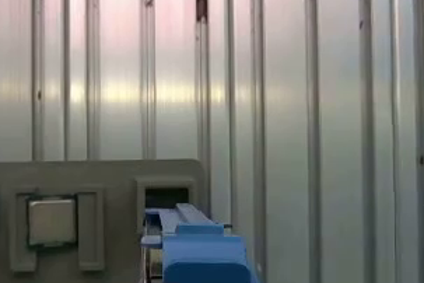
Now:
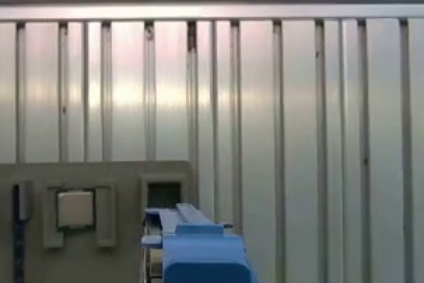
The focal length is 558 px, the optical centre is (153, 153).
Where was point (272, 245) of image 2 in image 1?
[304, 268]
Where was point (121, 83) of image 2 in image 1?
[111, 62]
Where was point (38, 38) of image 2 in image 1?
[6, 3]
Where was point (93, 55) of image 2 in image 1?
[75, 25]
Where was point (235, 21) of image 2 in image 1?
out of view
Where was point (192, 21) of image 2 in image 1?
out of view
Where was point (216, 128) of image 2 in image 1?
[233, 119]
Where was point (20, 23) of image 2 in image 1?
out of view
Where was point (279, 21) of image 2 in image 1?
out of view
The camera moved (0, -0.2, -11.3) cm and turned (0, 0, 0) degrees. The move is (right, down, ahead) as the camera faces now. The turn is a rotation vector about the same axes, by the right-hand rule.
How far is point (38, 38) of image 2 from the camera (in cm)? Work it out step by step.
In image 1: (6, 3)
Lens distortion: small
With the camera's turn undone = (6, 3) rotated by (0, 0, 0) degrees = (6, 3)
Parallax in y = 3 - 38 = -35 px
Pixels from centre = 3 - 153 = -150 px
Depth = (focal length × move down - pixels from centre × move ahead) / parallax = (558 × (-0.2) - (-150) × (-11.3)) / (-35) = (-111.6 - 1695) / (-35) = -1806.6 / (-35) = 51.6 cm
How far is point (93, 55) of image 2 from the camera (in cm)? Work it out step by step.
In image 1: (75, 25)
Lens distortion: small
With the camera's turn undone = (75, 25) rotated by (0, 0, 0) degrees = (75, 25)
Parallax in y = 25 - 55 = -30 px
Pixels from centre = 25 - 153 = -128 px
Depth = (focal length × move down - pixels from centre × move ahead) / parallax = (558 × (-0.2) - (-128) × (-11.3)) / (-30) = (-111.6 - 1446.4) / (-30) = -1558 / (-30) = 51.9 cm
